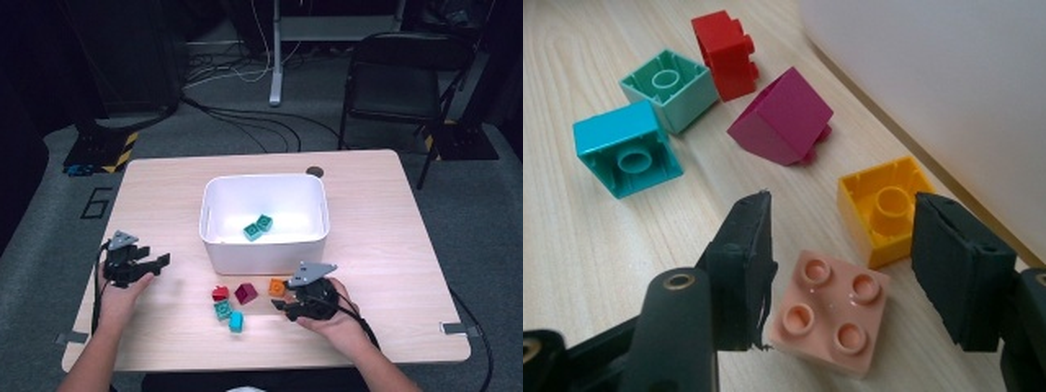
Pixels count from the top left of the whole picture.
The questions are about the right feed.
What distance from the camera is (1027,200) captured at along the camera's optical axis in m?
0.112

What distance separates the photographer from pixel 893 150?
0.166 meters

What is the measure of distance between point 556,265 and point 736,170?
82mm

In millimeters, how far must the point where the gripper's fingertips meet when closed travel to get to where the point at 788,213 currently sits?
45

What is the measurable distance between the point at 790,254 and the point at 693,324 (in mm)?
86

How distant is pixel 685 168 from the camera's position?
0.171 m

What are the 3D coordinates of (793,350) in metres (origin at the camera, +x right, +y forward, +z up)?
(0.003, 0.107, -0.047)

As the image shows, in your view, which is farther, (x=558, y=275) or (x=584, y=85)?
(x=584, y=85)

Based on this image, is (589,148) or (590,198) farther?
(590,198)

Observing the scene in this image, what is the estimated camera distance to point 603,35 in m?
0.237

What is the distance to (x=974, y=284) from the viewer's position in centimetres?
6.7

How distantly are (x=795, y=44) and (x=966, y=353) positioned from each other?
18.6 centimetres

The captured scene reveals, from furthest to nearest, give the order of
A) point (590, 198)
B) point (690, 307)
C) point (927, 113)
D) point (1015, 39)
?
point (590, 198)
point (927, 113)
point (1015, 39)
point (690, 307)

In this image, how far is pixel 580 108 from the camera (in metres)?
0.200

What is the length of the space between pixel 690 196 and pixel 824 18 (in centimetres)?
10.9

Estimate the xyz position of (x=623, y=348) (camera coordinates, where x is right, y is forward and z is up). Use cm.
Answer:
(-2.8, 6.5, -2.7)

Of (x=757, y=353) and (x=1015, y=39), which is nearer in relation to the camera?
(x=1015, y=39)

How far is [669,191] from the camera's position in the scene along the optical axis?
165 millimetres

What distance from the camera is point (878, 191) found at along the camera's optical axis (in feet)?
0.459

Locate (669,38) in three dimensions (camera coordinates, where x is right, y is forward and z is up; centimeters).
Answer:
(-7.2, 23.0, 10.0)

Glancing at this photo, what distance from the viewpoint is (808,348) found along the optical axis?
4.08 inches

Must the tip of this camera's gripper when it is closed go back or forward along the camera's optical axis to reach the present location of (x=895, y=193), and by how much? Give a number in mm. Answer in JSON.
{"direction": "forward", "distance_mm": 20}

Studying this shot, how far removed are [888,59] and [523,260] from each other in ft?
0.557

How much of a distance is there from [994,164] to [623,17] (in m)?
0.249

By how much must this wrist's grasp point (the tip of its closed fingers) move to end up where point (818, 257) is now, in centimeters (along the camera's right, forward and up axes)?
(-0.7, 0.3, -1.4)

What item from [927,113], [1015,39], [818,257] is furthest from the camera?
[927,113]

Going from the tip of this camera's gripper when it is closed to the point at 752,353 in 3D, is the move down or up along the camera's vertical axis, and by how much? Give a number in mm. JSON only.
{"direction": "down", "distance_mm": 49}
